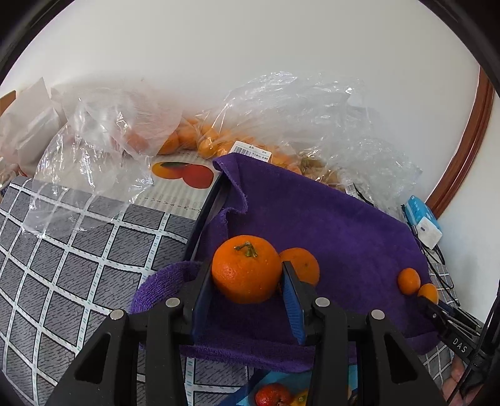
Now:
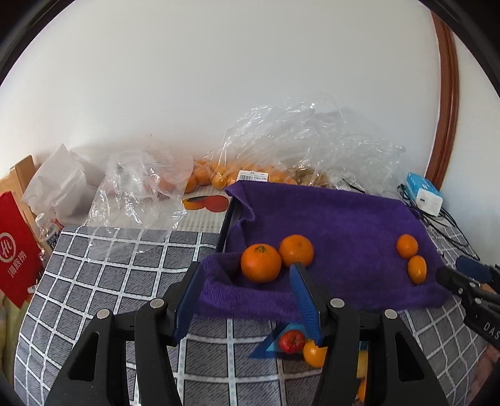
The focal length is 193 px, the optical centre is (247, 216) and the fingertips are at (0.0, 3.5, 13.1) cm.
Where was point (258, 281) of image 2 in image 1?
[237, 300]
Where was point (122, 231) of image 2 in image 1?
[69, 194]
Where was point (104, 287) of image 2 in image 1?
[36, 272]
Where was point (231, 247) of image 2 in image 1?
[207, 247]
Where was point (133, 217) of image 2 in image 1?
[87, 176]
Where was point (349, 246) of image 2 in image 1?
[351, 269]
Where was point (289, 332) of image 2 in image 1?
[271, 388]
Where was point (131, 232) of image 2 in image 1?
[79, 197]
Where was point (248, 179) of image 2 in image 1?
[245, 153]
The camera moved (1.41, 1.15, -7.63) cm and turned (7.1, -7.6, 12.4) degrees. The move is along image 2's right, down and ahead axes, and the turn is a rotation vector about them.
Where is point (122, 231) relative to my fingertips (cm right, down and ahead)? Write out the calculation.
Same point in image 1: (69, 194)
Lens distortion: large, but it mostly cancels out here
With the camera's turn undone = (69, 194) rotated by (-7.1, 7.6, -12.4) degrees = (112, 251)
Disparity in y = 251 - 231 = 20 px
Pixels from centre = 251 - 216 = 35 px
Depth = (focal length · move down - pixels from centre · move ahead) / disparity = (193 · 1.15 - 35 · (-7.63)) / 20 = (221.95 - (-267.05)) / 20 = 489 / 20 = 24.4 cm
Right of the camera ≈ -18.8 cm
Down from the camera ≈ 2.2 cm
From the fingertips = (right, down, depth) - fingertips = (-18.8, 2.2, 24.4) - (0.0, 3.5, 13.1) = (-18.8, -1.3, 11.3) cm
If I closed now, would that point be between the fingertips? no
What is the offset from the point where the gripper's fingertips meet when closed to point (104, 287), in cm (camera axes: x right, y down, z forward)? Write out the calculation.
Same point in image 1: (36, 272)
Lens distortion: too large to triangulate
Depth by eye ≈ 17.2 cm
Right of the camera ≈ -17.1 cm
Down from the camera ≈ 8.5 cm
From the fingertips = (right, down, depth) - fingertips = (-17.1, 8.5, 17.2) - (0.0, 3.5, 13.1) = (-17.1, 5.0, 4.1) cm
If I closed now, would that point be between the fingertips? no
